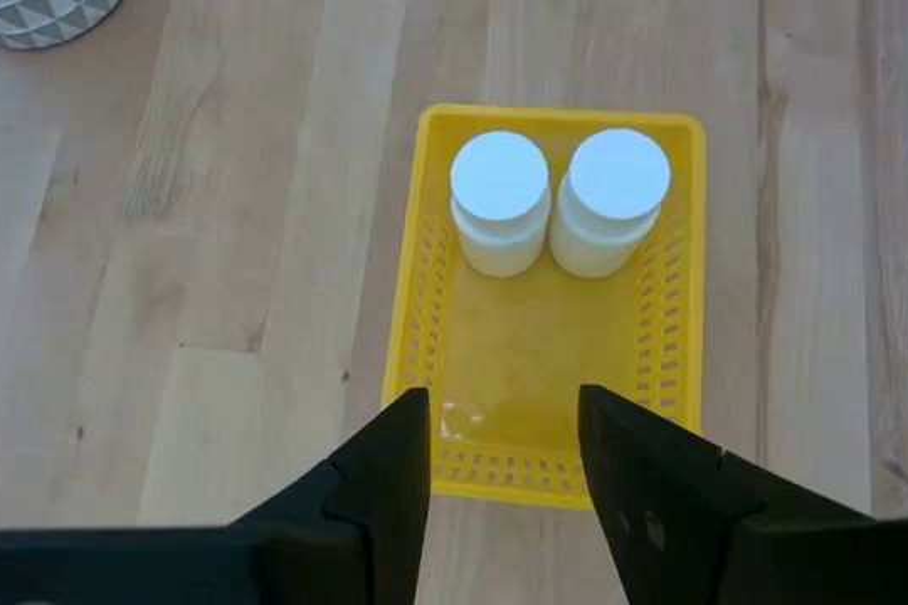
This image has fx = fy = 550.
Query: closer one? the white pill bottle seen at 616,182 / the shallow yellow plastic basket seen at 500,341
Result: The white pill bottle is the nearer one.
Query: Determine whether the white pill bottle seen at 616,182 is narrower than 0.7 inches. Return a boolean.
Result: False
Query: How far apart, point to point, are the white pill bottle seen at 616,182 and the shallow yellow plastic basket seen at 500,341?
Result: Around 96 millimetres, point to point.
